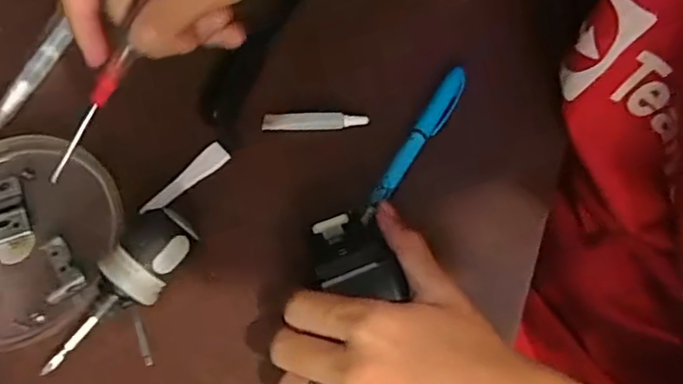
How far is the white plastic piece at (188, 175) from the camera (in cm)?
36.5
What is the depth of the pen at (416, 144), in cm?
36.0
